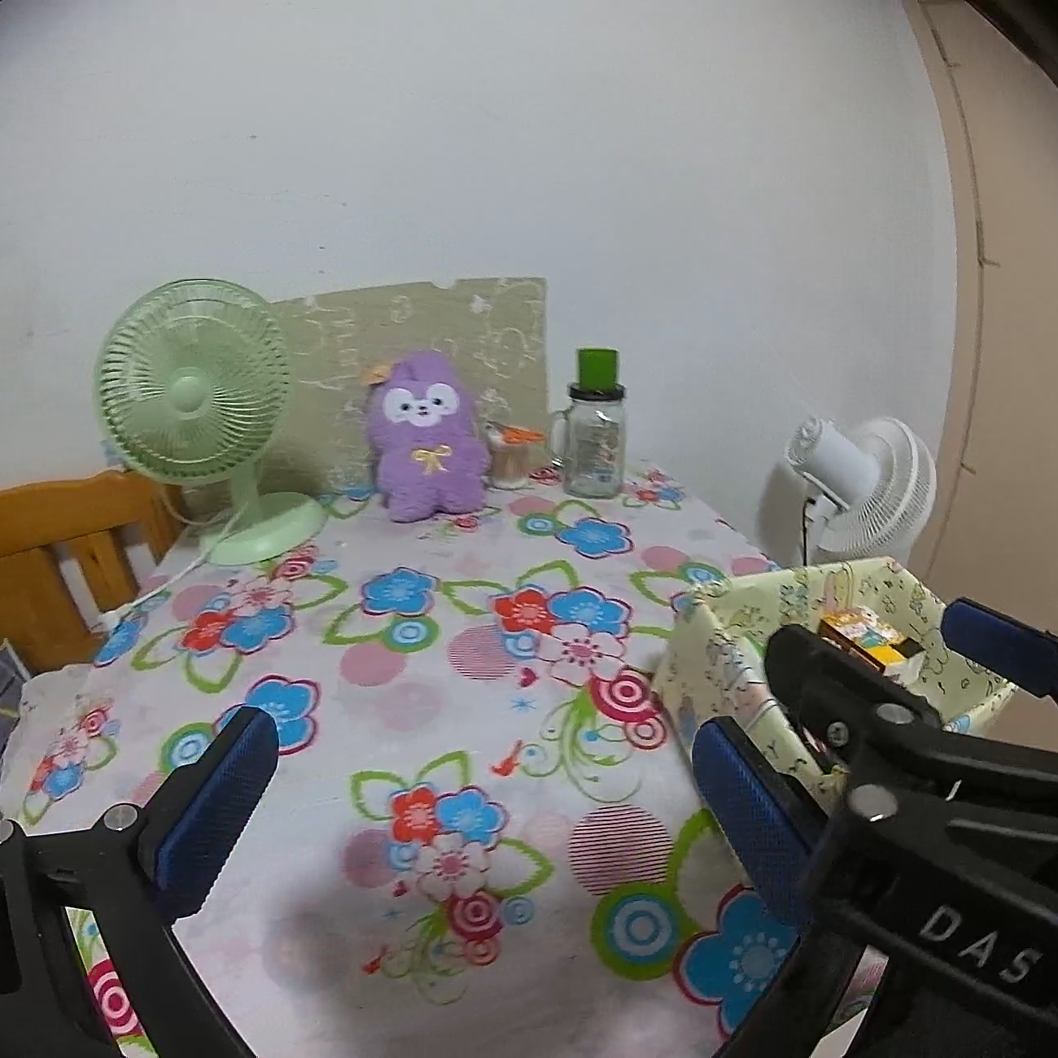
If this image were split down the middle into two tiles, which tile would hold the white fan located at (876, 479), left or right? right
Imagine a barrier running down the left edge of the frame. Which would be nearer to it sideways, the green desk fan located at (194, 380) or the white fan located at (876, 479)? the green desk fan
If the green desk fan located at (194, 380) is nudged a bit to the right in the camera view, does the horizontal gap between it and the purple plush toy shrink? yes
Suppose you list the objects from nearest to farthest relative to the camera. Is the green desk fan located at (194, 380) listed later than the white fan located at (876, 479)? no
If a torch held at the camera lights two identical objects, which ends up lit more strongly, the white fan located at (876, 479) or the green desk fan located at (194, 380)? the green desk fan
